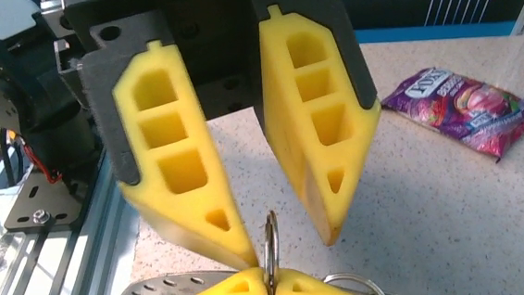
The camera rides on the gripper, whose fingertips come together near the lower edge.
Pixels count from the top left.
How far are you from the snack packet at [481, 115]? Measure from the fingertips.
[A] 42 cm [B] 69 cm
[A]
